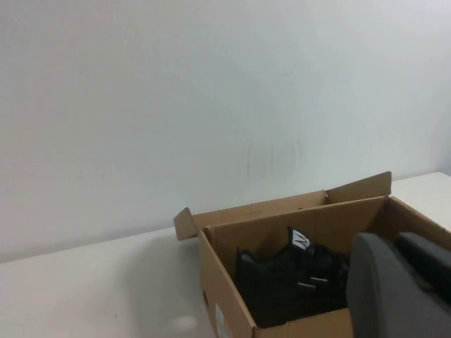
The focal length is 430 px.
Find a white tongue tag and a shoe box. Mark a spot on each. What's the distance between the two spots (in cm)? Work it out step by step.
White tongue tag: pixel (299, 239), depth ≈ 58.8 cm
Shoe box: pixel (329, 217), depth ≈ 65.0 cm
Offset in the image plane ≈ 6.1 cm
Depth offset = 65.0 - 58.8 = 6.2 cm
Distance = √(offset in the image plane² + depth offset²) = √(6.1² + 6.2²) = 8.7 cm
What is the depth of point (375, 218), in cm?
67.2
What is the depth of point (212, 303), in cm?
57.7
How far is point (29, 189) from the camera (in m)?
0.74
